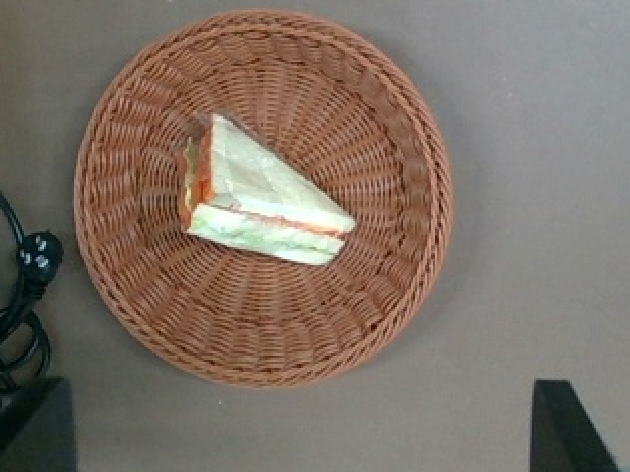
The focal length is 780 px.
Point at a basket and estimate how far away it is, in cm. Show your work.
Position in the image: (364, 302)
Endpoints: (75, 197), (452, 197)
Span in pixels = 452 − 75 = 377 px
Actual span ≈ 29.1 cm
Distance from the camera = focal length × actual span / span in pixels = 780 × 29.1 / 377 = 60.2 cm
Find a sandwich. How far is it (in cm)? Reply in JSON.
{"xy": [257, 195], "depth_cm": 54.5}
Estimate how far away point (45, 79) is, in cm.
64.8
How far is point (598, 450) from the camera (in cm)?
12.0
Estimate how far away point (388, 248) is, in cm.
64.0
